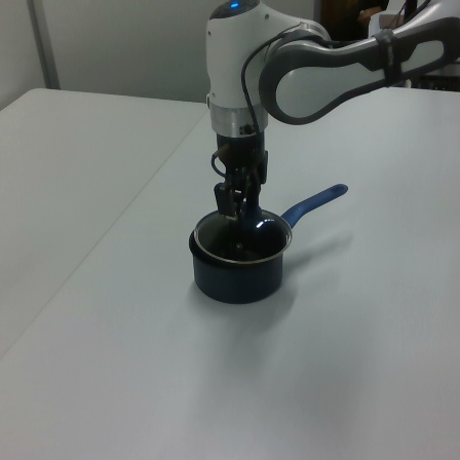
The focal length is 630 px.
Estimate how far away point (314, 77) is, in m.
0.772
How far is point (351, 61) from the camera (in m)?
0.767
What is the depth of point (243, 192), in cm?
99.6
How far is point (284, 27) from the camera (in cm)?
84.7
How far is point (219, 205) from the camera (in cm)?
99.1
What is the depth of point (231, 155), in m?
0.953
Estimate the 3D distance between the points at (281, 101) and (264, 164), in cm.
26.1
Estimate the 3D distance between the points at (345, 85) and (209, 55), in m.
0.200
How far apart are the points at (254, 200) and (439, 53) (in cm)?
39.4
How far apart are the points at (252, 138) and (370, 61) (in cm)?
22.6
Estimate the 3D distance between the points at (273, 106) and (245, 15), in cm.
12.9
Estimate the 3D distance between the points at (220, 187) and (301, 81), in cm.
24.1
